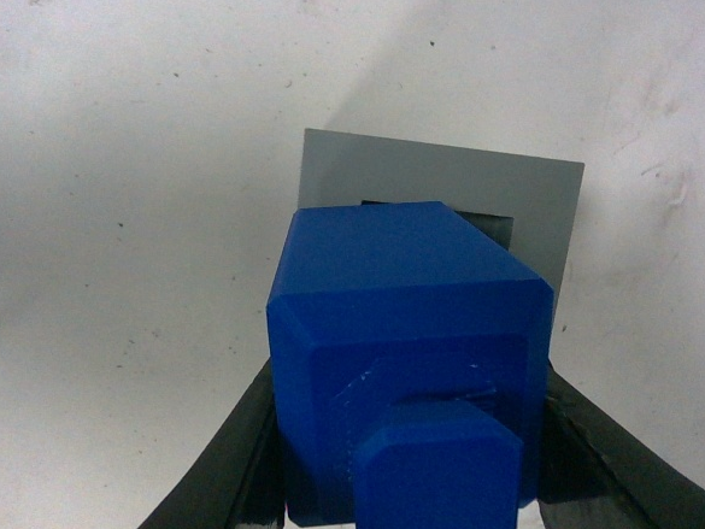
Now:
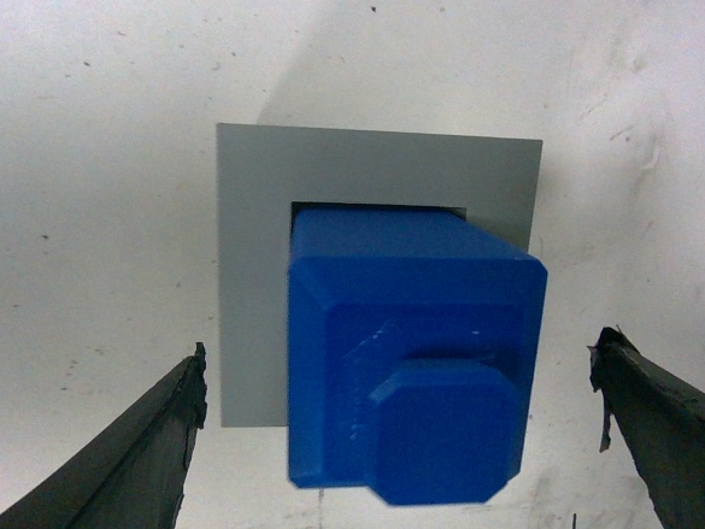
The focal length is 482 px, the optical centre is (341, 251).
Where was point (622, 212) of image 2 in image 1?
[649, 243]
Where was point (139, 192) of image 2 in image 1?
[208, 190]
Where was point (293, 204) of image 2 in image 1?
[361, 203]
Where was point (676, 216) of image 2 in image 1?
[701, 250]
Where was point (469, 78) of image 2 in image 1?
[514, 110]
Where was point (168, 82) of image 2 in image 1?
[244, 95]
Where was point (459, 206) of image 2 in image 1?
[507, 216]
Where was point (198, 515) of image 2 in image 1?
hidden
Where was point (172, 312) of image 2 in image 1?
[226, 303]
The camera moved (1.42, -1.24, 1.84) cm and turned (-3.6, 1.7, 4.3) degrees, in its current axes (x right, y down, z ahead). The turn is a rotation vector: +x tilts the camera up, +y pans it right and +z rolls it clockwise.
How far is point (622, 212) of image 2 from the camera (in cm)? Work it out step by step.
Match in image 1: (649, 243)
Lens distortion: small
Without the rotation = (649, 243) rotated by (3.6, -1.7, -4.3) degrees = (628, 191)
Disparity in y = 191 - 212 = -21 px
Pixels from centre = 191 - 251 = -60 px
Depth = (focal length * move down - pixels from centre * move ahead) / disparity = (482 * (-1.24) - (-60) * 1.84) / (-21) = (-597.68 - (-110.4)) / (-21) = -487.28 / (-21) = 23.2 cm
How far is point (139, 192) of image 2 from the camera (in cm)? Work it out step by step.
Match in image 1: (208, 190)
Lens distortion: small
Without the rotation = (208, 190) rotated by (3.6, -1.7, -4.3) degrees = (186, 169)
Disparity in x = 186 - 139 = 47 px
Pixels from centre = 186 - 341 = -155 px
Depth = (focal length * move right - pixels from centre * move ahead) / disparity = (482 * 1.42 - (-155) * 1.84) / 47 = (684.44 - (-285.2)) / 47 = 969.64 / 47 = 20.6 cm
